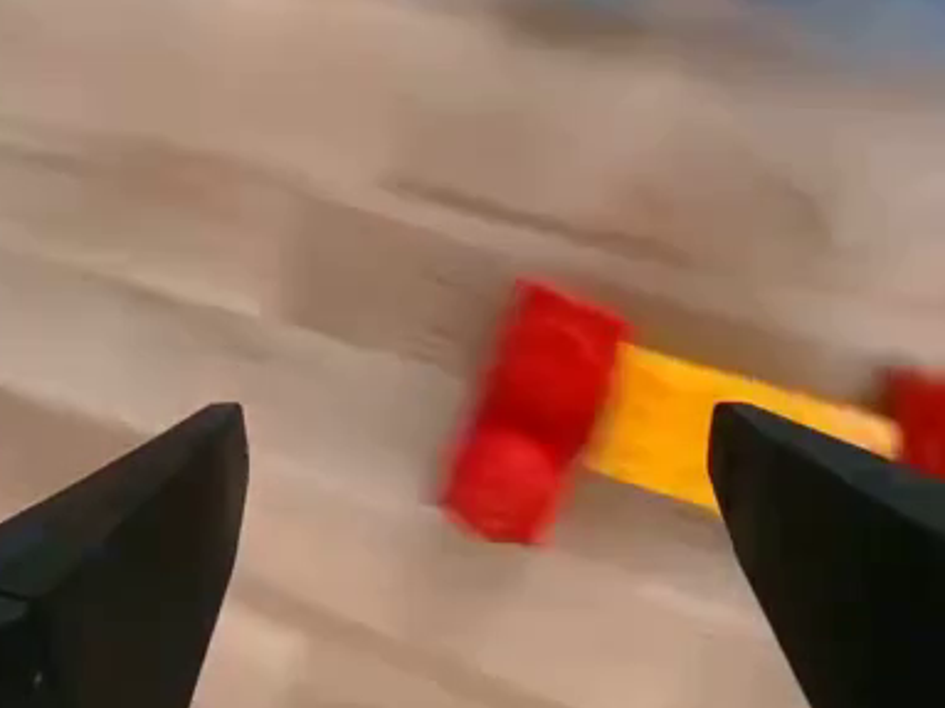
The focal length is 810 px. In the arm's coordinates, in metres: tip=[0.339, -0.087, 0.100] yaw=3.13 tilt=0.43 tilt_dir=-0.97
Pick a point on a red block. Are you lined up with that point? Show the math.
Red block: at (548, 381)
Going straight down, the gripper lands at: (551, 372)
Gap right in the image ≈ -0.001 m
Gap up in the image ≈ -0.002 m
Image right, in the arm's axes = (cos(yaw), sin(yaw)) = (cos(3.13), sin(3.13)) = (-1.000, 0.012)
Image up, in the arm's axes = (-sin(yaw), cos(yaw)) = (-0.012, -1.000)
Move = gap right × image right + gap up × image up = -0.001 × (-1.000, 0.012) + (-0.002) × (-0.012, -1.000) = (0.001, 0.002) m
Target = tip + move = (0.339, -0.087) + (0.001, 0.002) = (0.340, -0.085) m
Length of the move = √(0.001² + 0.002²) = 0.002 m
Lined up (within 0.02 m)? 0.002 < 0.02, so yes
